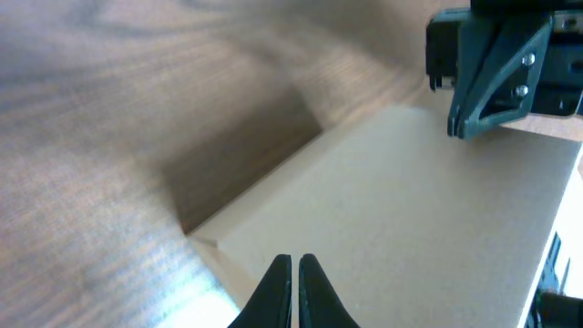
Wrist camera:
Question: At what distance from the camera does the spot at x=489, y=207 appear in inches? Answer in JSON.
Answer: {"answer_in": 6.1}

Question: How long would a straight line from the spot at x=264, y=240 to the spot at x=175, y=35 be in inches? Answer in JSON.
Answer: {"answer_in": 8.5}

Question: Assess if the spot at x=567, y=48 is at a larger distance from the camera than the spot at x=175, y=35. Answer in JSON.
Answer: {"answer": false}

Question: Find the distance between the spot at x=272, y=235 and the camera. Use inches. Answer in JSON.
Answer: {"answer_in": 7.2}

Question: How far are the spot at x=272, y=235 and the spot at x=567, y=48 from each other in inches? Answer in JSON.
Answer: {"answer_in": 8.4}

